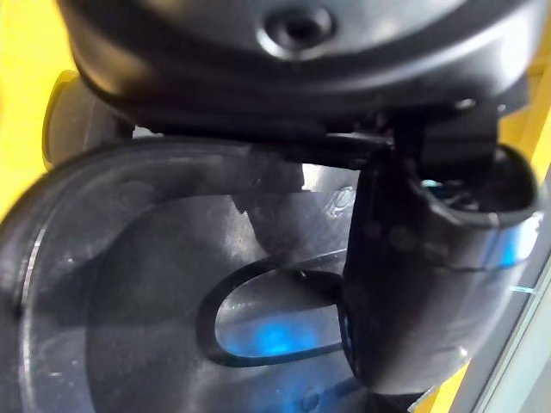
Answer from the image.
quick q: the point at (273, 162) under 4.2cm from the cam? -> no
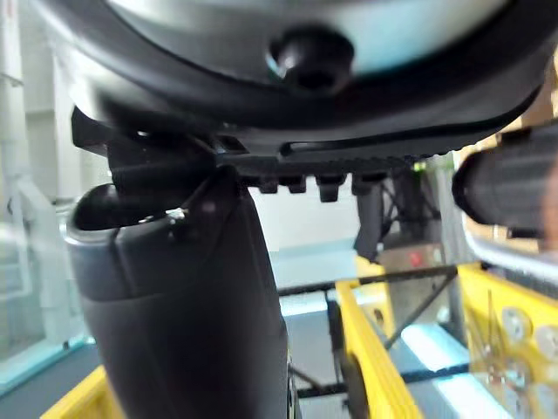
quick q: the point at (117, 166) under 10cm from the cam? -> yes
